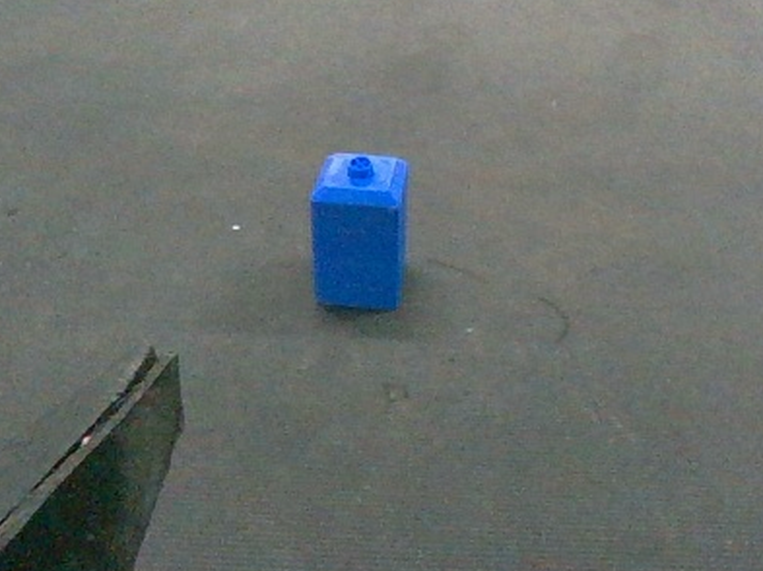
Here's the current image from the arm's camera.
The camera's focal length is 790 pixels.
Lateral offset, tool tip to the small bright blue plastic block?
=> 4.6 centimeters to the left
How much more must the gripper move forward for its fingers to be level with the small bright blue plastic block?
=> About 25.5 centimeters
